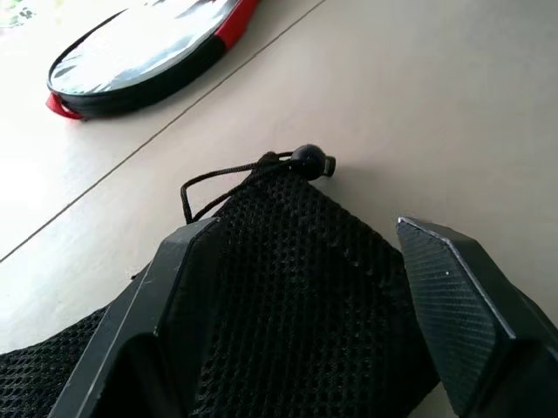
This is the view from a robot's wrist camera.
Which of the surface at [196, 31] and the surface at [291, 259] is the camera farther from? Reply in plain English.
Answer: The surface at [196, 31] is further away.
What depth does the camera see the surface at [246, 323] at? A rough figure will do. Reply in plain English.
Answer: Somewhere near 0.11 m.
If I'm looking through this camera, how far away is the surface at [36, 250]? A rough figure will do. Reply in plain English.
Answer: The camera is 0.20 m from the surface at [36, 250].
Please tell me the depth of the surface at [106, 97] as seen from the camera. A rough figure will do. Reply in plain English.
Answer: Depth: 0.26 m.
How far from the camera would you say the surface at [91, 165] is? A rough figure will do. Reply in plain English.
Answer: It's 0.24 m away.
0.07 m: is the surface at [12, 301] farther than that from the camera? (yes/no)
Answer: yes
